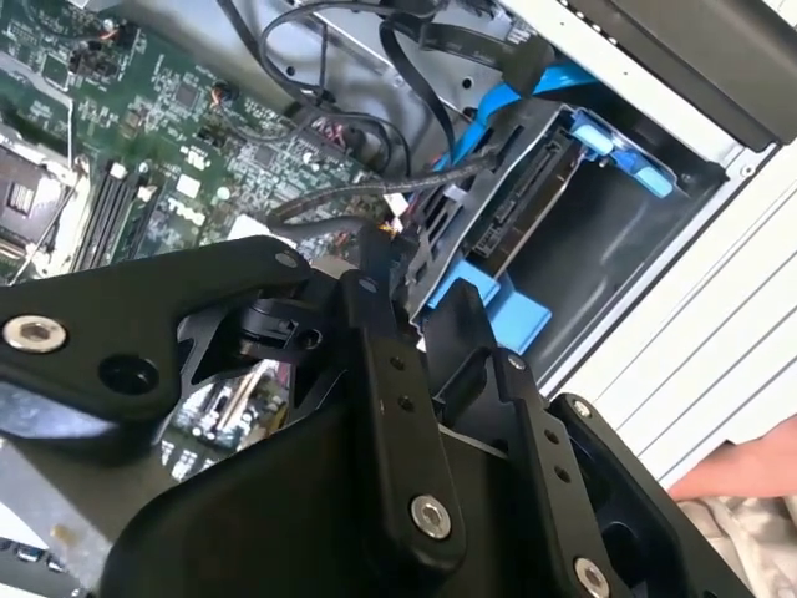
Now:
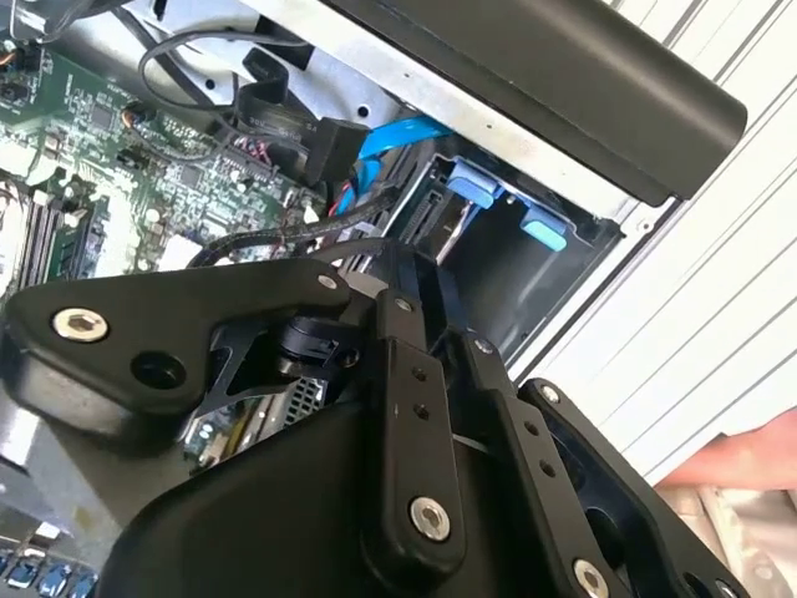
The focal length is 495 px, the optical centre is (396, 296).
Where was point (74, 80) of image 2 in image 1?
[164, 60]
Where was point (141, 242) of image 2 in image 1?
[205, 221]
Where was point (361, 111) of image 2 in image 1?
[465, 83]
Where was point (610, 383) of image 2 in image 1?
[642, 375]
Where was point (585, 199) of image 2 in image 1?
[698, 144]
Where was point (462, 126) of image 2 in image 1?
[603, 73]
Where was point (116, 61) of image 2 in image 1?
[204, 46]
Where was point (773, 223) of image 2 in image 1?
[796, 221]
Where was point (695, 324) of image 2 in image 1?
[722, 317]
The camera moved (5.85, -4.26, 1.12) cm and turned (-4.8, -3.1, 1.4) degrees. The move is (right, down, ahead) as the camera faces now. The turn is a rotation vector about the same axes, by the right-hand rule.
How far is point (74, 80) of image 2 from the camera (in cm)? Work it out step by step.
Same point in image 1: (164, 60)
Lens distortion: small
Without the rotation = (164, 60) rotated by (4.8, 3.1, -1.4) degrees = (180, 19)
Shift in x = 180 − 74 = 106 px
Pixels from centre = 180 − 396 = -216 px
Depth = (focal length × move right − pixels from centre × move ahead) ÷ shift = (495 × 5.85 − (-216) × 1.12) ÷ 106 = (2895.75 − (-241.92)) ÷ 106 = 3137.67 ÷ 106 = 29.6 cm
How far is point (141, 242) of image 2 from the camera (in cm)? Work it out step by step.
Same point in image 1: (205, 221)
Lens distortion: small
Without the rotation = (205, 221) rotated by (4.8, 3.1, -1.4) degrees = (230, 184)
Shift in x = 230 − 141 = 89 px
Pixels from centre = 230 − 396 = -166 px
Depth = (focal length × move right − pixels from centre × move ahead) ÷ shift = (495 × 5.85 − (-166) × 1.12) ÷ 89 = (2895.75 − (-185.92)) ÷ 89 = 3081.67 ÷ 89 = 34.6 cm
